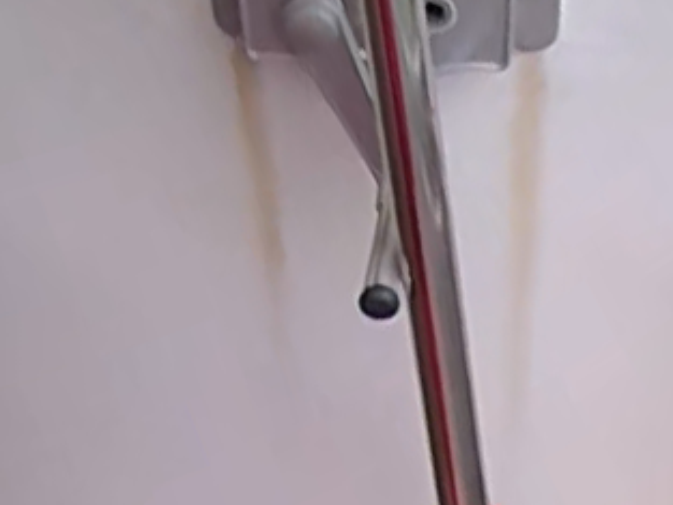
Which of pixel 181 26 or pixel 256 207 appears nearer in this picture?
pixel 181 26

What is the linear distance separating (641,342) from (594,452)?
0.250 feet

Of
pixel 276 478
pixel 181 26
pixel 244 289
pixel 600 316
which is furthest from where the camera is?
pixel 276 478

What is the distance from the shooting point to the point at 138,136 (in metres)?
0.566

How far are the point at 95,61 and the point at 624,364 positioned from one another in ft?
0.960

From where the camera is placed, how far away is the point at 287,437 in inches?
28.92

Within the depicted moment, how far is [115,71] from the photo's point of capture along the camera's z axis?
525 mm

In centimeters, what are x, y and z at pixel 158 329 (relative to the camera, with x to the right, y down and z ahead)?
(-9.6, 4.2, 67.9)

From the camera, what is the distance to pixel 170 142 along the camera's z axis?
573 millimetres

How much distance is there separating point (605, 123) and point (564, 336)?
0.422 ft

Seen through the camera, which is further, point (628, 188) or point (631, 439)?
point (631, 439)

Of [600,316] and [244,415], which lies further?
[244,415]

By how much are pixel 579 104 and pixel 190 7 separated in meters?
0.166

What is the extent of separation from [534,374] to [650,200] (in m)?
0.123

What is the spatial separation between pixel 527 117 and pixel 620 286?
11.1 centimetres

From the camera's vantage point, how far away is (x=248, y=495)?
2.474 feet

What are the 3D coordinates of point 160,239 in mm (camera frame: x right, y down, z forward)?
(-89, -7, 633)

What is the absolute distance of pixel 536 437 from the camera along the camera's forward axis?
0.643 m

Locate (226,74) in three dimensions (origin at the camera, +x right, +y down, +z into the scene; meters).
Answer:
(-0.047, -0.077, 0.531)

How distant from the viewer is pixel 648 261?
0.565 metres

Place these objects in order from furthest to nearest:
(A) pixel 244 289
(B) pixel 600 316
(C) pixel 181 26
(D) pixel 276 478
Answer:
(D) pixel 276 478 > (A) pixel 244 289 > (B) pixel 600 316 > (C) pixel 181 26

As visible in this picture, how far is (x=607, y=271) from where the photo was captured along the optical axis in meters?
0.573

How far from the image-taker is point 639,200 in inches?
21.34
